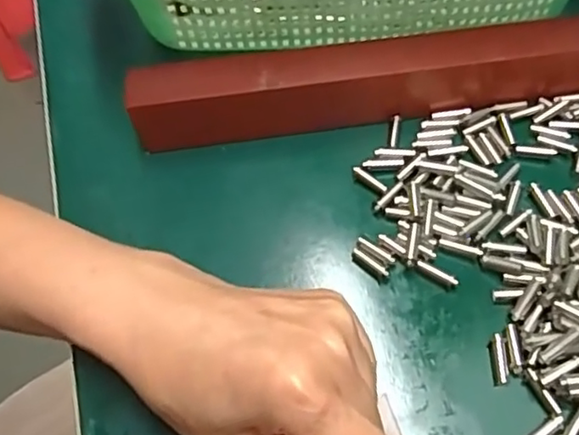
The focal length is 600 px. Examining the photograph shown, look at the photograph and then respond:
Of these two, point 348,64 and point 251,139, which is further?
point 251,139

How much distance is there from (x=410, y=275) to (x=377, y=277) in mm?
16

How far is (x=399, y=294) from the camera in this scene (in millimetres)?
276

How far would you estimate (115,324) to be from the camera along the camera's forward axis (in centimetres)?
23.3

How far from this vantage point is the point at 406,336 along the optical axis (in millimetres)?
266

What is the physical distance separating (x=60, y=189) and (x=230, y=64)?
107 millimetres

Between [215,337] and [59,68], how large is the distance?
9.11 inches

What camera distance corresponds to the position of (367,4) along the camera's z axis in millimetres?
308

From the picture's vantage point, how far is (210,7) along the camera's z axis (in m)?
0.31

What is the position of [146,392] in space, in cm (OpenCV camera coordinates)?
(-4.8, 6.1, 22.6)

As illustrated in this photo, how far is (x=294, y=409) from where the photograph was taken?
19.4cm

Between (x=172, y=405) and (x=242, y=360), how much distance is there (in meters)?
0.03

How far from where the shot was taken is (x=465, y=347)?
0.26 metres

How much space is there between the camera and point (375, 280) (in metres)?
0.28

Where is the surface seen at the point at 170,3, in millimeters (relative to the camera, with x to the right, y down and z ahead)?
(-57, -107, 309)

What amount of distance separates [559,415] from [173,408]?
0.15m

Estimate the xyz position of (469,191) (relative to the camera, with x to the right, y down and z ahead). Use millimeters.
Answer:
(92, -13, 294)

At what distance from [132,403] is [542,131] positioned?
239 mm

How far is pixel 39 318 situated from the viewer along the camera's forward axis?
25.0 centimetres
